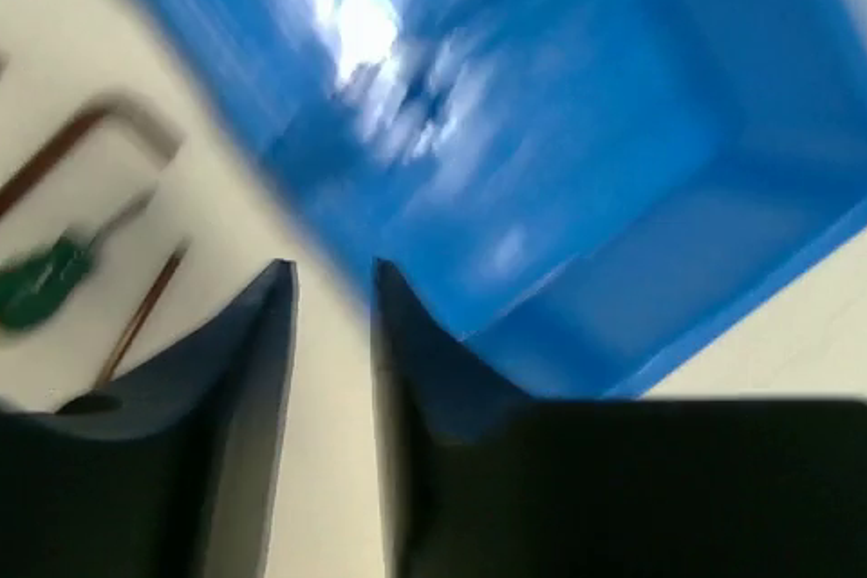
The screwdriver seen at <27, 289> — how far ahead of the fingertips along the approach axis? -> 8.9 centimetres
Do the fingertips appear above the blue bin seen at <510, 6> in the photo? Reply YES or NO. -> NO
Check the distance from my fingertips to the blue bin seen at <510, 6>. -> 14.9 centimetres
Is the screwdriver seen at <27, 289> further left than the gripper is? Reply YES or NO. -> YES
